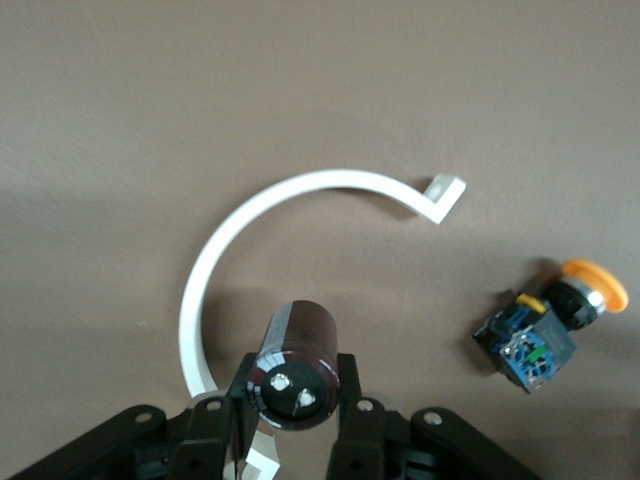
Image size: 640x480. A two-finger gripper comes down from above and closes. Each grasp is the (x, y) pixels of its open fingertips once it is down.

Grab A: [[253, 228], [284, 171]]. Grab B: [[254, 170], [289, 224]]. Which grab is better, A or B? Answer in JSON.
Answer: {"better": "B", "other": "finger_hits_object"}

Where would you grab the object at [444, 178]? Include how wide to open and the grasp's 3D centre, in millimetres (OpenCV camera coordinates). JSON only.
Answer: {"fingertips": [[249, 172], [289, 226]], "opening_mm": 33, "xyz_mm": [-27, -22, 197]}

